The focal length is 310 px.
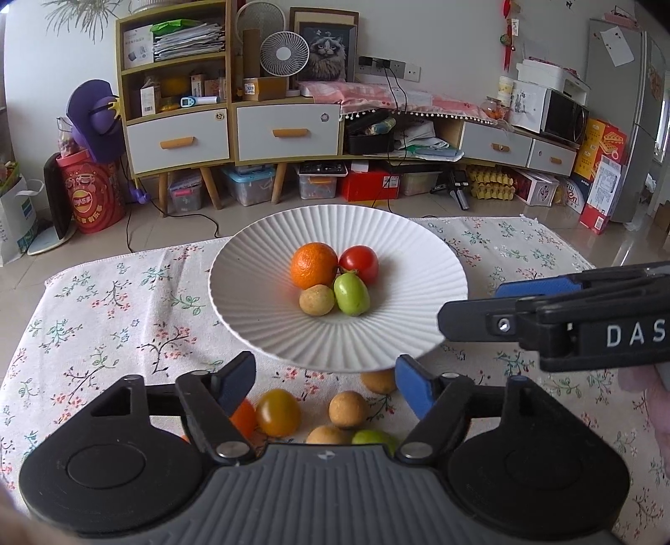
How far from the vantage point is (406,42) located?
1.039 meters

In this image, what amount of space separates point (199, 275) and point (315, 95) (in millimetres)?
904

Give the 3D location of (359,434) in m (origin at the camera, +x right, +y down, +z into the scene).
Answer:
(0.019, 0.083, 0.163)

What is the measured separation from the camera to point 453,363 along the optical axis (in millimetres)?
225

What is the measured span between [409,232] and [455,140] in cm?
111.0

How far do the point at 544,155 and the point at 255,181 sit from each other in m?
1.444

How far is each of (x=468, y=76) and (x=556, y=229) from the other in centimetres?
87.8

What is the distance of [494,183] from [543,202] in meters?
0.400

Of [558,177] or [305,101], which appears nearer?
[305,101]

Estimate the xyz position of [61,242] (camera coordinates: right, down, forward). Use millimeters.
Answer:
(-1050, -177, 899)

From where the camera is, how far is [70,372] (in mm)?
192

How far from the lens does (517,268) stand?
0.334m

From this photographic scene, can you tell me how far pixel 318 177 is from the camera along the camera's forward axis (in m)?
1.126

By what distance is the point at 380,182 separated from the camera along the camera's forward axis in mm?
1174

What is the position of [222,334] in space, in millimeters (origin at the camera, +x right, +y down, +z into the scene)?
(-83, 38, 242)

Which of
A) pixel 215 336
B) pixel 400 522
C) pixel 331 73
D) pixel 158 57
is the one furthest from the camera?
pixel 331 73

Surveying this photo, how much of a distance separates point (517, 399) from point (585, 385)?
22.9 centimetres

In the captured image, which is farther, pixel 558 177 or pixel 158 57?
pixel 558 177

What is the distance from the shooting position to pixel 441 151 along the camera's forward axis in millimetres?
1096

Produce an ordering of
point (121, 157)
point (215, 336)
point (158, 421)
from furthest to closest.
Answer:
point (121, 157) > point (215, 336) > point (158, 421)

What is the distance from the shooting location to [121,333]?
23.2cm

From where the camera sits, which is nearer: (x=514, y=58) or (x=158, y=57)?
(x=158, y=57)

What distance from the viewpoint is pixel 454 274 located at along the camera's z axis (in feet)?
0.797
